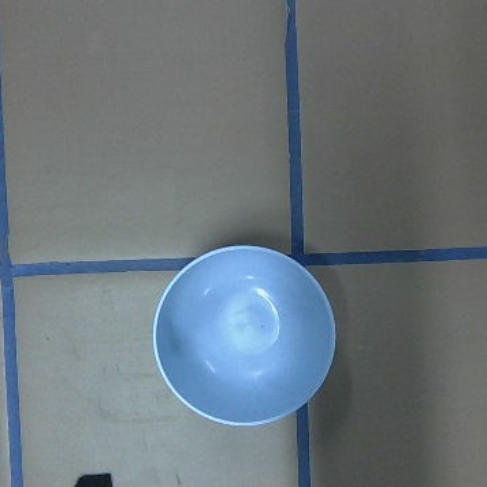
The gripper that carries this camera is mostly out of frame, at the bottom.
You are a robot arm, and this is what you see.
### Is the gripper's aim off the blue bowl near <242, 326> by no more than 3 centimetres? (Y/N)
N

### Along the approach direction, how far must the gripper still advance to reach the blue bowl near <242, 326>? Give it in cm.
36.3 centimetres

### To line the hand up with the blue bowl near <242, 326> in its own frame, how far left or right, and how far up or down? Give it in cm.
left 2.5 centimetres, then down 4.1 centimetres

